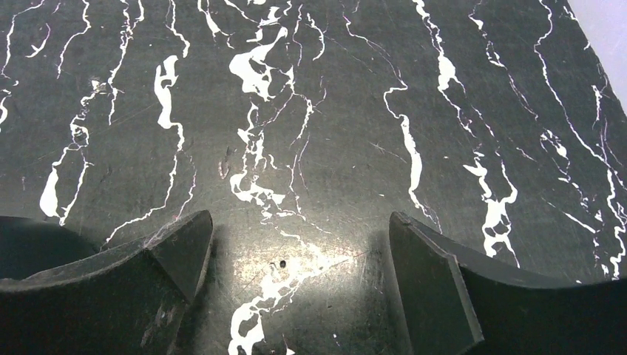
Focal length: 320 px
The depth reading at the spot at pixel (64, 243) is 153 millimetres.
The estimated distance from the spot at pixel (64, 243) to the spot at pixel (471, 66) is 257 millimetres.
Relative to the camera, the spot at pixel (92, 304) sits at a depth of 70 millimetres.
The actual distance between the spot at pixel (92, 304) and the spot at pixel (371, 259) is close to 124 millimetres.
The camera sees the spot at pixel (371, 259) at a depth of 165 millimetres.
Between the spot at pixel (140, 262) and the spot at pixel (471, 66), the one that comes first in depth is the spot at pixel (140, 262).
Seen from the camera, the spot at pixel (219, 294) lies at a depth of 155 millimetres.
